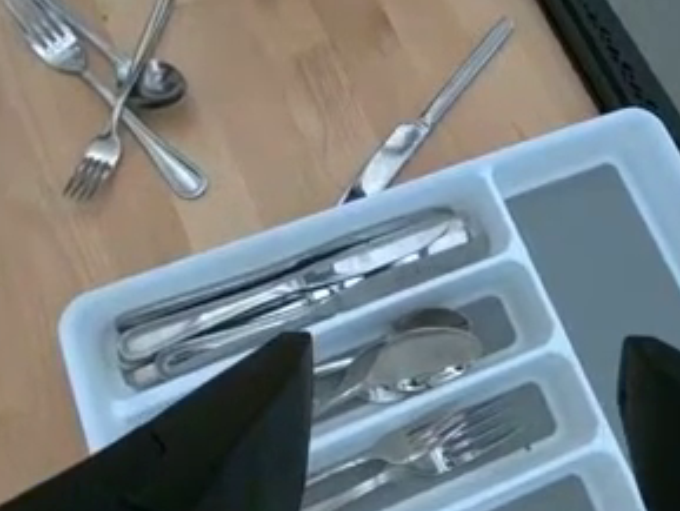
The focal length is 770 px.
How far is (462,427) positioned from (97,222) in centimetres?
25.9

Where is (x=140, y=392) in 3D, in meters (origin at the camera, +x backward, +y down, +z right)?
(-0.440, 0.076, -0.111)

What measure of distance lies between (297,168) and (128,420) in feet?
0.622

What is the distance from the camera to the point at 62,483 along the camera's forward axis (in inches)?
2.60

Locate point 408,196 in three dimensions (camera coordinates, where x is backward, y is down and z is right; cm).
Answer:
(-46.0, -3.6, 4.2)

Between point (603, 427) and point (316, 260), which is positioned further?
point (316, 260)

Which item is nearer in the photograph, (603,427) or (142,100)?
(603,427)

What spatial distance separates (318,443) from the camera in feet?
1.442

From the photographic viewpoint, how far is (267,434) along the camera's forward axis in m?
0.080

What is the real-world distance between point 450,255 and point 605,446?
14.3cm

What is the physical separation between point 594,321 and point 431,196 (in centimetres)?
13.1

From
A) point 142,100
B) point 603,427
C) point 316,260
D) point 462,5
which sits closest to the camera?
point 603,427

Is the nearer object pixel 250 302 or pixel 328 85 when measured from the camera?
pixel 250 302

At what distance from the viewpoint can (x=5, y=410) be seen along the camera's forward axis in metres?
0.456

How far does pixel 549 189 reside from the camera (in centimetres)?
49.5

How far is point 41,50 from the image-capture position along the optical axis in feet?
1.720

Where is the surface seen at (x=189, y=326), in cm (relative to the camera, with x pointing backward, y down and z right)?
(-45.3, 4.1, -8.6)

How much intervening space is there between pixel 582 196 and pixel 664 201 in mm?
53

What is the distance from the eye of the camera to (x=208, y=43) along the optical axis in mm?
536

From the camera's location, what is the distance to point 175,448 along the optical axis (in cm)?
7.1

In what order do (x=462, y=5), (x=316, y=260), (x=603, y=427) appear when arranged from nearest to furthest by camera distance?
1. (x=603, y=427)
2. (x=316, y=260)
3. (x=462, y=5)

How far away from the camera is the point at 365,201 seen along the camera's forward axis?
1.487 feet

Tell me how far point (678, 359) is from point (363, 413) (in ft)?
1.177
